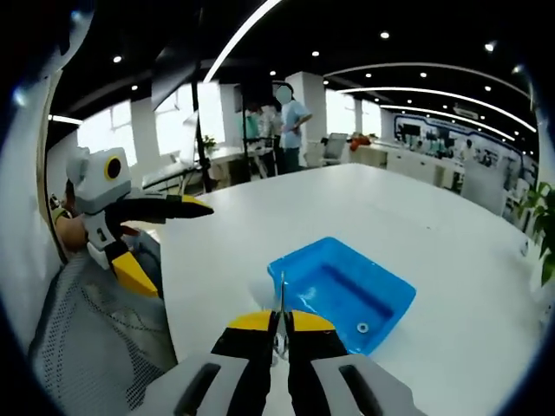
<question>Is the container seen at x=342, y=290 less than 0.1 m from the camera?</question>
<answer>No</answer>
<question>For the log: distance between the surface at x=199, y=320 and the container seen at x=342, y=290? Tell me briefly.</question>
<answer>Approximately 0.21 m.</answer>
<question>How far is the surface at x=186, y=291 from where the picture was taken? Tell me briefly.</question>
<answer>0.26 m from the camera.</answer>
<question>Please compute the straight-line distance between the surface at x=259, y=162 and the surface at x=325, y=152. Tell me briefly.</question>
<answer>It's about 0.85 m.</answer>
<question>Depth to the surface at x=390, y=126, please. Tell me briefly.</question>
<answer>Around 4.93 m.</answer>
